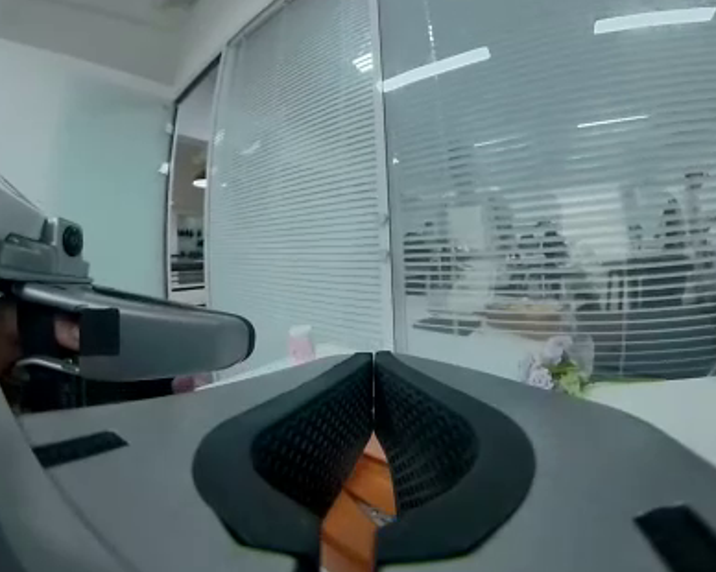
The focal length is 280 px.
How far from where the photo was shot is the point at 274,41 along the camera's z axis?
2.990 feet

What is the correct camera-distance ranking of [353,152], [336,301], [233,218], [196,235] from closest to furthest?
[353,152]
[336,301]
[233,218]
[196,235]

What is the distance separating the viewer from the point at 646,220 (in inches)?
14.02

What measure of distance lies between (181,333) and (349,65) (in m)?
0.921

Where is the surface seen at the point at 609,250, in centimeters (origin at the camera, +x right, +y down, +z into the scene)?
(47.9, -4.1, 41.2)

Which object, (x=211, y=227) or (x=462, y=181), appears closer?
(x=462, y=181)

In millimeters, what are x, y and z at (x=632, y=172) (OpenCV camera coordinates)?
(519, -182, 352)

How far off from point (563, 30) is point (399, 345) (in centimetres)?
86.8

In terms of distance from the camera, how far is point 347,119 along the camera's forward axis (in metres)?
0.731

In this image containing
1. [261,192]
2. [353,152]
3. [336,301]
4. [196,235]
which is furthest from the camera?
[196,235]

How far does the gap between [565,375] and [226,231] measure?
129.3 cm

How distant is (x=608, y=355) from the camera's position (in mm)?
445

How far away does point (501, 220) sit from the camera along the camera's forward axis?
0.535 meters

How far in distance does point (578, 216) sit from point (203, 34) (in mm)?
2331

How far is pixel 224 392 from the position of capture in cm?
8.4

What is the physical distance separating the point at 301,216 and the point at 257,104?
60.5 centimetres

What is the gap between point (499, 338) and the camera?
580 millimetres

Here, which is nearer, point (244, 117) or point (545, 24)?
point (545, 24)

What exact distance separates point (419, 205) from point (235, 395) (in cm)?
63.5

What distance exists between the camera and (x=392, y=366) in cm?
10.8

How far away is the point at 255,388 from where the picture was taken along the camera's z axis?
89mm

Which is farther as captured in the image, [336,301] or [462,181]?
[336,301]

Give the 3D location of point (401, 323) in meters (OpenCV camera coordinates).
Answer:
(0.110, 0.099, 0.725)
